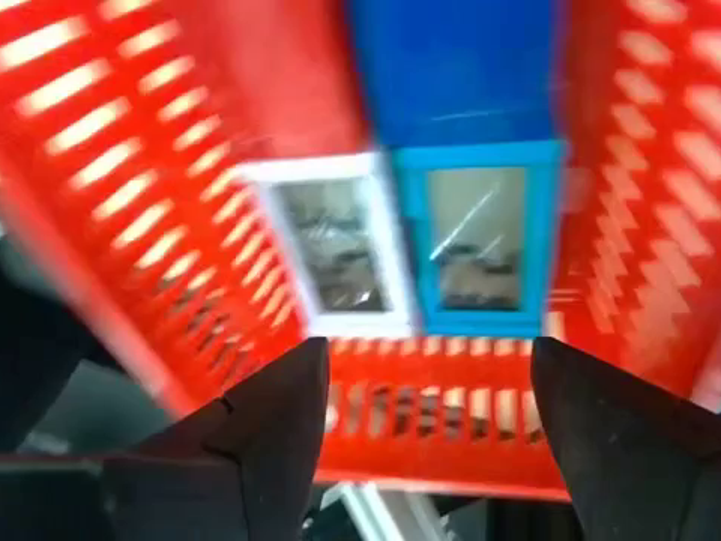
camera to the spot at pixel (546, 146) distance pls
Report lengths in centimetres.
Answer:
9.7 cm
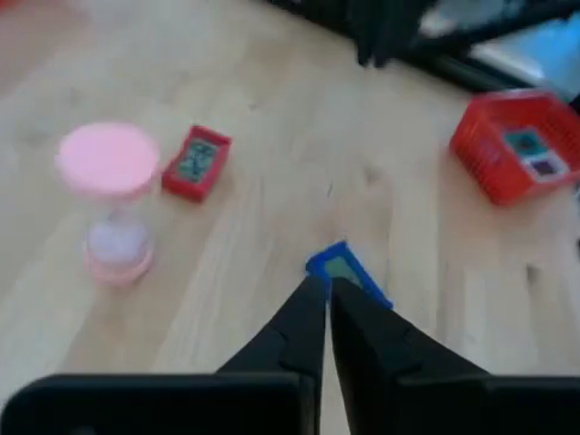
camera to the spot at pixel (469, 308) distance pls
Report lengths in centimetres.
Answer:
32.0 cm
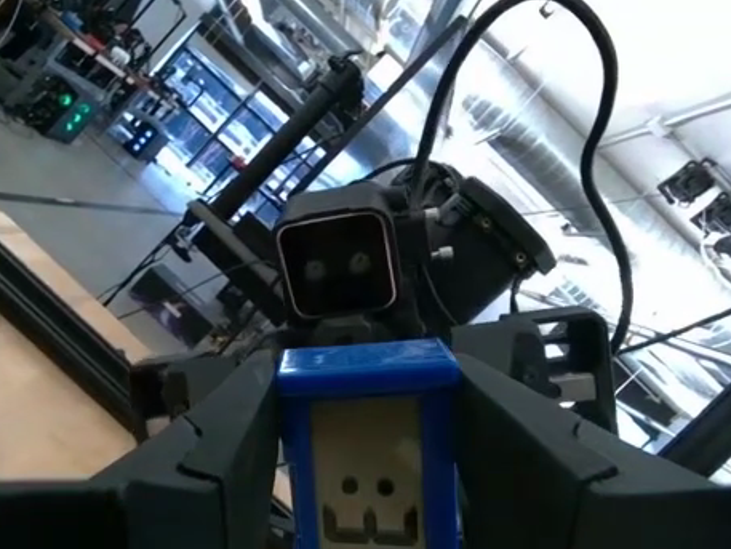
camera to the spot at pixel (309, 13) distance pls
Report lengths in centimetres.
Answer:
468.8 cm
